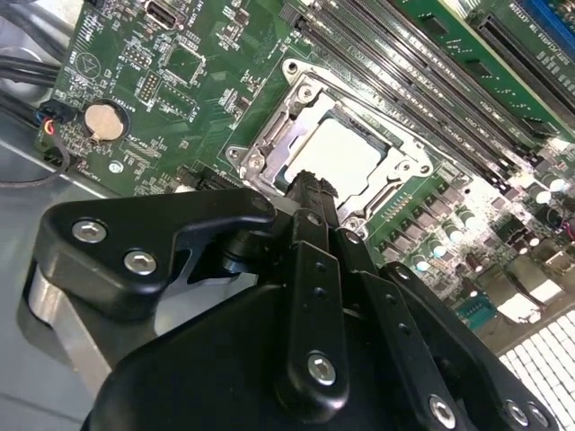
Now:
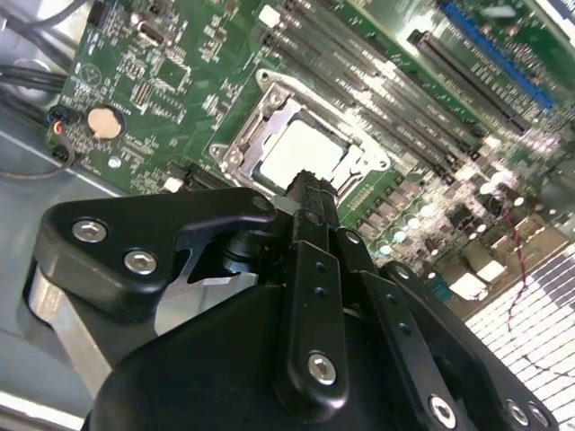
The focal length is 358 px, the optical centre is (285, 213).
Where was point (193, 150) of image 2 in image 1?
[207, 153]
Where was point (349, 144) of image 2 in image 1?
[388, 146]
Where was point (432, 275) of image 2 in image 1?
[474, 293]
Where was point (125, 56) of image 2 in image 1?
[129, 42]
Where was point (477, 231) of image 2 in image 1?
[529, 245]
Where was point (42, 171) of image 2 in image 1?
[33, 179]
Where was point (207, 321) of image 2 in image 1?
on the gripper
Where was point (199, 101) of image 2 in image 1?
[214, 97]
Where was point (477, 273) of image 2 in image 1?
[529, 293]
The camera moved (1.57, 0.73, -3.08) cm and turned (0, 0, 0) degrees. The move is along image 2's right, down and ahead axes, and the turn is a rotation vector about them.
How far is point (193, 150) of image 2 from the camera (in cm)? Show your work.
In image 1: (207, 153)
Lens distortion: small
Corrected for the turn = (207, 153) rotated by (0, 0, 0) degrees = (207, 153)
Shift in x = 207 − 193 = 14 px
Pixels from centre = 207 − 285 = -78 px
Depth = (focal length × move right − pixels from centre × move ahead) ÷ shift = (358 × 1.57 − (-78) × (-3.08)) ÷ 14 = (562.06 − 240.24) ÷ 14 = 321.82 ÷ 14 = 23.0 cm
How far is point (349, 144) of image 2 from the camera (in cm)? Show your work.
In image 1: (388, 146)
Lens distortion: small
Corrected for the turn = (388, 146) rotated by (0, 0, 0) degrees = (388, 146)
Shift in x = 388 − 349 = 39 px
Pixels from centre = 388 − 285 = 103 px
Depth = (focal length × move right − pixels from centre × move ahead) ÷ shift = (358 × 1.57 − 103 × (-3.08)) ÷ 39 = (562.06 − (-317.24)) ÷ 39 = 879.3 ÷ 39 = 22.5 cm
